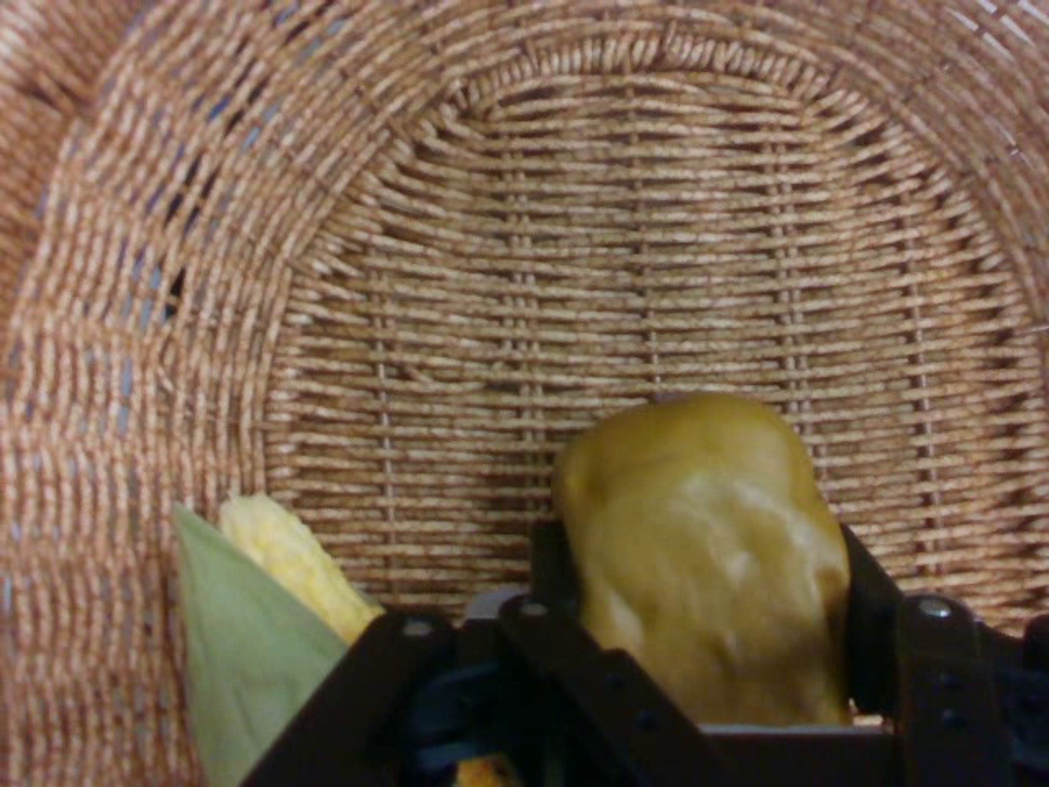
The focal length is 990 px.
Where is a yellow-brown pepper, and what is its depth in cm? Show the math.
Location: (707, 558)
Endpoints: (574, 559), (848, 559)
Span in pixels = 848 - 574 = 274 px
Physical span ≈ 4.3 cm
Distance = focal length × physical span / span in pixels = 990 × 4.3 / 274 = 15.5 cm
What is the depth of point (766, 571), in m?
0.16
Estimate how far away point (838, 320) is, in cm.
22.2
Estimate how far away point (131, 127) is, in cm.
19.2
